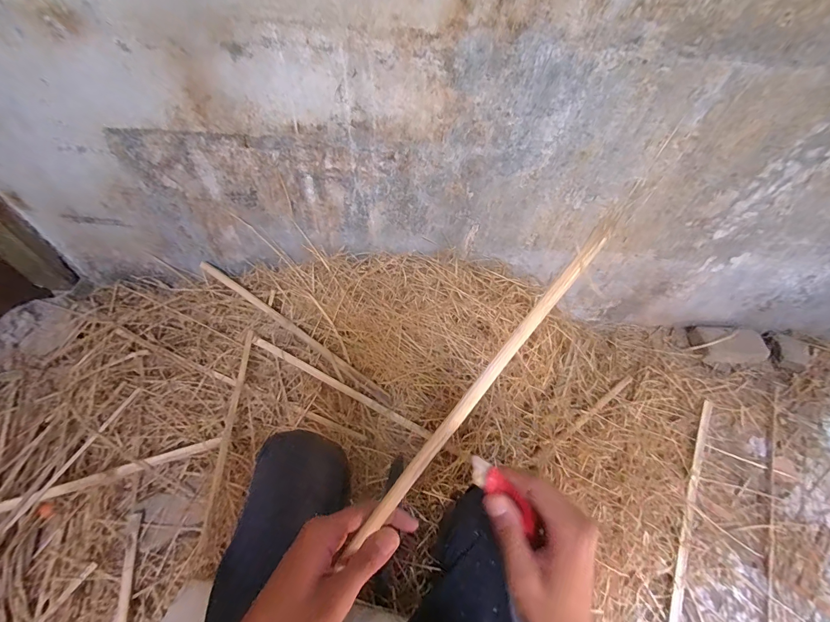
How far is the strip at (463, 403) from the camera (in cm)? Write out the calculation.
Endpoints: (604, 231), (341, 563)
Physical span ≈ 37.9 cm
Span in the image = sqrt((604 - 341)^2 + (563 - 231)^2) = 424 px
Focal length ≈ 360 px
Depth = focal length * physical span / span in the image = 360 * 37.9 / 424 = 32.2 cm
